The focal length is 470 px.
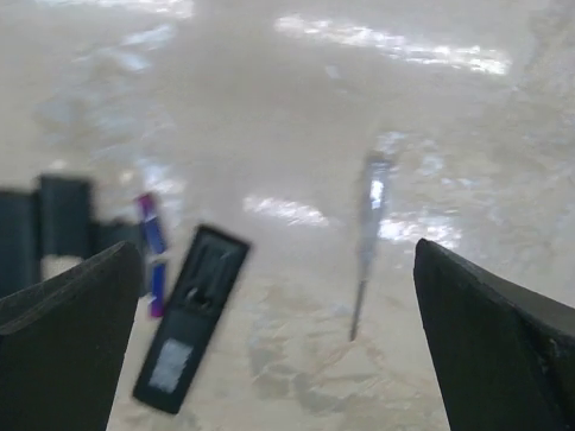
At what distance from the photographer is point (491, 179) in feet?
1.004

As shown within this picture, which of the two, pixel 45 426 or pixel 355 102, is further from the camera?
pixel 355 102

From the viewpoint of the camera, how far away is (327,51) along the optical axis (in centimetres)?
28.8

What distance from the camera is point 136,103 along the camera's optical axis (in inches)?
11.99

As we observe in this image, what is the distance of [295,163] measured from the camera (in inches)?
12.21

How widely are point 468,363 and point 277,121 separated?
222mm

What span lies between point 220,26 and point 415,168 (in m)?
0.154

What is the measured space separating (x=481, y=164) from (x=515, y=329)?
240mm

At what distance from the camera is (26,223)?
0.323 metres

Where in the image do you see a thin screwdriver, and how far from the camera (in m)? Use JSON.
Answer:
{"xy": [366, 246], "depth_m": 0.325}

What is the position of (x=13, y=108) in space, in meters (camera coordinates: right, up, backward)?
(-0.187, 0.073, -0.310)

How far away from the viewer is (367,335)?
0.345m

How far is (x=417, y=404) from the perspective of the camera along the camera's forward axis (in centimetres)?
36.0

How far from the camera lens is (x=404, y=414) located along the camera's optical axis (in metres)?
0.364

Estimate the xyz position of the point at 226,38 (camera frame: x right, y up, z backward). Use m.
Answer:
(-0.039, 0.112, -0.289)

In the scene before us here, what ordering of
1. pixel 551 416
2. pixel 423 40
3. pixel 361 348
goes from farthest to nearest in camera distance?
pixel 361 348 > pixel 423 40 > pixel 551 416

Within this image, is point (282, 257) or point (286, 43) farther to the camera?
point (282, 257)

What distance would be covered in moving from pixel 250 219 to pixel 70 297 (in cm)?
22.5
